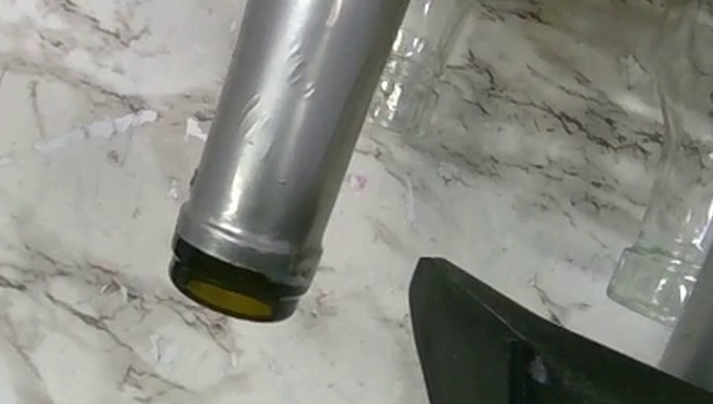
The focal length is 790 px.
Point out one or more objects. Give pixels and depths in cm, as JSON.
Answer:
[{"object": "wine bottle", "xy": [297, 100], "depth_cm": 14.0}]

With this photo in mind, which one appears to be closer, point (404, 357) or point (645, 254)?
point (645, 254)

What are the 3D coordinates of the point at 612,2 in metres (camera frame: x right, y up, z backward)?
(0.084, 0.067, -0.277)

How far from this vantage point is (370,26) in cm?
13.9

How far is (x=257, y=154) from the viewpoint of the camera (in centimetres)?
14.2

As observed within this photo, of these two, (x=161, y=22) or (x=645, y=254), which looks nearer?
(x=645, y=254)

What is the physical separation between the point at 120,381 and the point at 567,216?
0.193m

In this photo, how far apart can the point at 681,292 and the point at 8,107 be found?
0.895ft

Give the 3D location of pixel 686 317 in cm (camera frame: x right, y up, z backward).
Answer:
(5.5, -2.0, -14.6)

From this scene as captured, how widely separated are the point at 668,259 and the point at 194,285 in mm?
190

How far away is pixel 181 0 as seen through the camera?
305 millimetres

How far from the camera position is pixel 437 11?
0.943 feet

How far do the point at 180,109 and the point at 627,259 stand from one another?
0.568ft

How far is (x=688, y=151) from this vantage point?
0.279m

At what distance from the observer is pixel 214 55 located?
1.001 ft

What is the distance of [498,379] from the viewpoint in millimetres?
109

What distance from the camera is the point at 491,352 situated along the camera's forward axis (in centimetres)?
11.2
